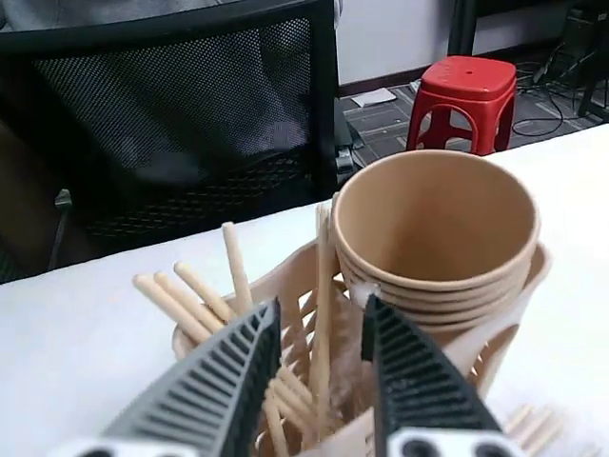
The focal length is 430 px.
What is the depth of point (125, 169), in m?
0.62
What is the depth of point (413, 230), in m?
0.22
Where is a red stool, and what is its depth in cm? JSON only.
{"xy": [472, 86], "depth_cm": 127.1}
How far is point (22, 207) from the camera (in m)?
1.09
